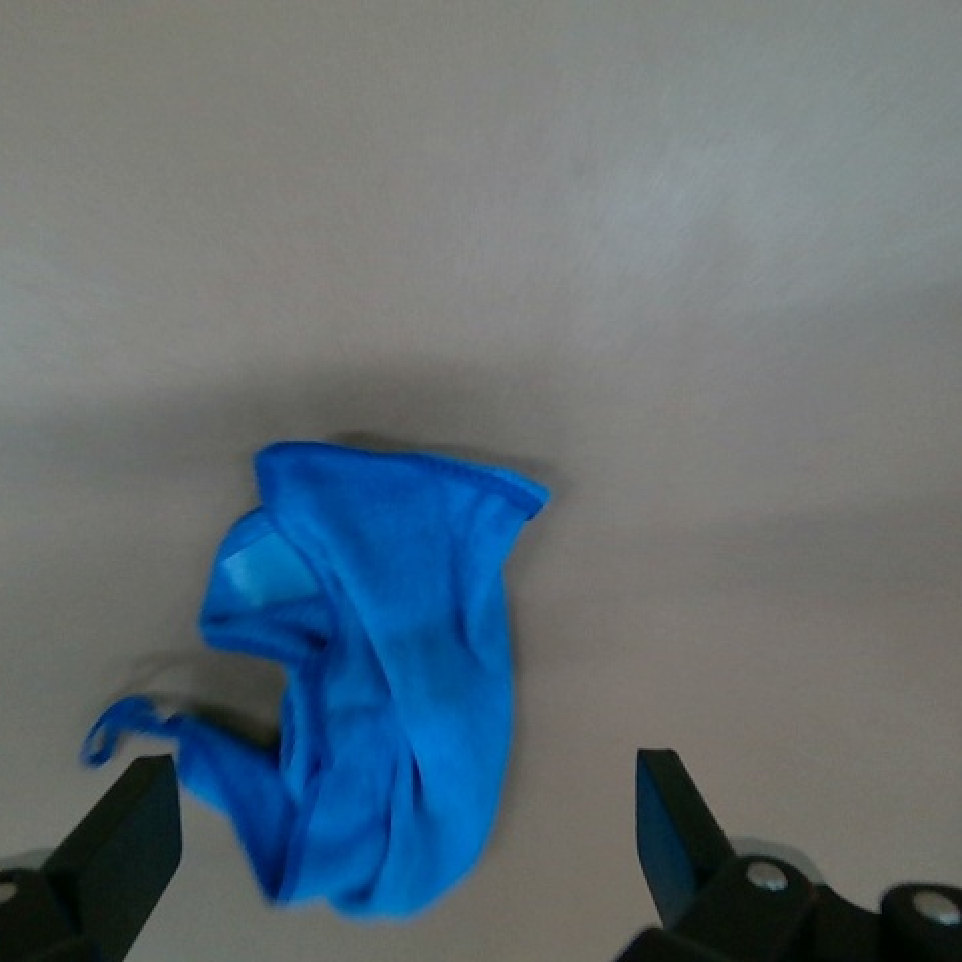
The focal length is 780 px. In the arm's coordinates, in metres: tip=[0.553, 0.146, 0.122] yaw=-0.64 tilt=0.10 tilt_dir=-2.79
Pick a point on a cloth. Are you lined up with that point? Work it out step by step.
Cloth: pixel (363, 576)
Spot straight below the gripper: (442, 599)
Gap right in the image ~ -0.026 m
Gap up in the image ~ 0.011 m
Image right, in the arm's axes = (cos(yaw), sin(yaw)) = (cos(-0.64), sin(-0.64)) = (0.802, -0.597)
Image up, in the arm's axes = (-sin(yaw), cos(yaw)) = (0.597, 0.802)
Move = gap right * image right + gap up * image up = -0.026 * (0.802, -0.597) + 0.011 * (0.597, 0.802) = (-0.014, 0.024) m
New position = tip + move = (0.553, 0.146) + (-0.014, 0.024) = (0.539, 0.170) m
Length of the move = sqrt((-0.014)**2 + 0.024**2) = 0.028 m
Lined up (within 0.02 m)? 0.028 >= 0.02, so no
